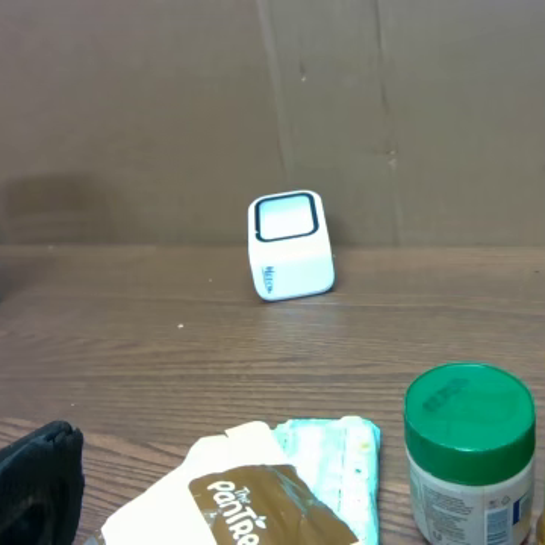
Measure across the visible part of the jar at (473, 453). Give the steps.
Actual size ≈ 6.0 cm
Edge pixels: (407, 453), (533, 453)
Size in pixels = 533 − 407 = 126 px
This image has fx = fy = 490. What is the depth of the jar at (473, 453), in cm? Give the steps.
Distance = focal length × actual size / size in pixels = 490 × 6.0 / 126 = 23.3 cm
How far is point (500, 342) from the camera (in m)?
0.43
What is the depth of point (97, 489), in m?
0.33
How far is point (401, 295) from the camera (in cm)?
52.7
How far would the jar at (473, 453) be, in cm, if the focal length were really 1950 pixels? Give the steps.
Distance = focal length × actual size / size in pixels = 1950 × 6.0 / 126 = 92.9 cm
